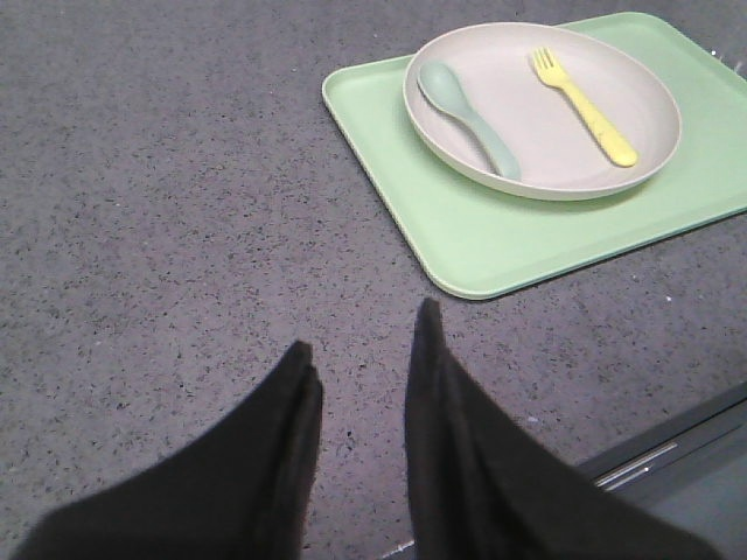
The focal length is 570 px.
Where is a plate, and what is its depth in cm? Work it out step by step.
Position in the image: (564, 163)
Opposite edges: (404, 89), (680, 135)
Size in the image = √((680 − 404)² + (135 − 89)²) = 280 px
True size ≈ 22.0 cm
Depth = focal length × true size / size in the image = 570 × 22.0 / 280 = 44.8 cm
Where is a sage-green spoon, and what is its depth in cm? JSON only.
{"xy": [439, 84], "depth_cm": 49.5}
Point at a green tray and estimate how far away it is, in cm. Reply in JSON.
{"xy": [483, 242], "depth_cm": 40.7}
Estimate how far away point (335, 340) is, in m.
0.353
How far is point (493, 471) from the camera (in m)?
0.074
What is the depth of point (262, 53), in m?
0.552
